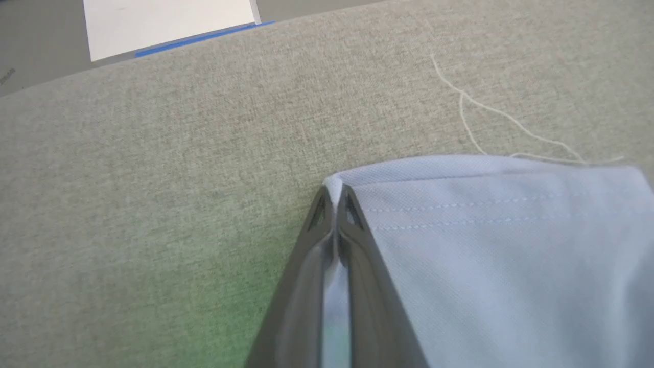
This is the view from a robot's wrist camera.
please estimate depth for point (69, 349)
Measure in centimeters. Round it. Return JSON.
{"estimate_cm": 9}

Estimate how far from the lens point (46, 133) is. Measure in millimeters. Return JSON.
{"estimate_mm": 106}

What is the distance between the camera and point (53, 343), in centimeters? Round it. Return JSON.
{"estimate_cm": 9}

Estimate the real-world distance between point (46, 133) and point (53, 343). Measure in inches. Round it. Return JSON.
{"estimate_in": 3}

